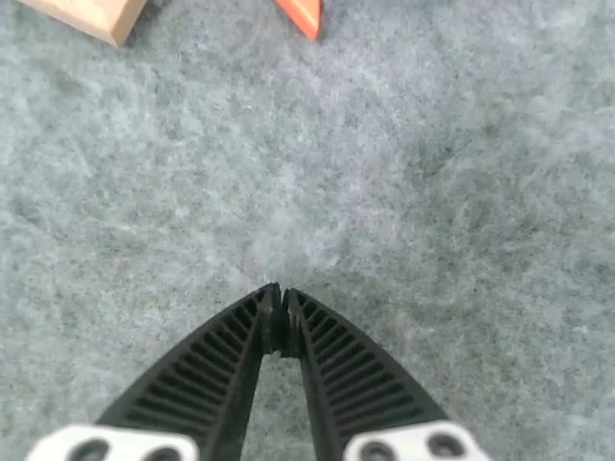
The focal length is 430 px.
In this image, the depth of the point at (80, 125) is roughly 12.6 cm.
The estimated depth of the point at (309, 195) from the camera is 13.4 cm.
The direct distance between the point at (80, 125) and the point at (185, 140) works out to 3.0 cm.
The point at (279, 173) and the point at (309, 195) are 1.2 cm apart.
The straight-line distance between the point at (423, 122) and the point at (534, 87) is 4.2 cm.
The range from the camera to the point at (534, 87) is 14.8 cm.
